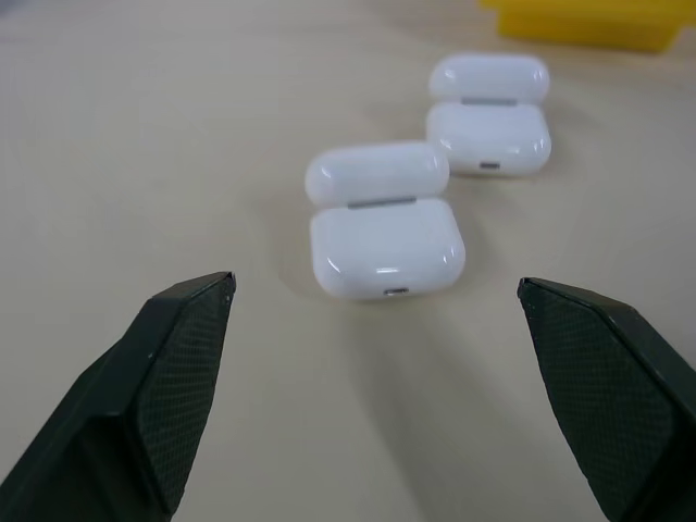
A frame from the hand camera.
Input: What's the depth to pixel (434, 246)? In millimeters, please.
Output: 148 mm
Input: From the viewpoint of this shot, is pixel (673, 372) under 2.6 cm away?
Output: No
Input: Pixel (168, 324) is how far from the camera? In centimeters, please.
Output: 6.8 cm
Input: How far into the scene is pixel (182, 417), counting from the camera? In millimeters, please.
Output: 70 mm
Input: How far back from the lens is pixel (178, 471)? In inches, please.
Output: 2.7 in
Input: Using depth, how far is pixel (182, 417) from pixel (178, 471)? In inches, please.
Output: 0.3 in
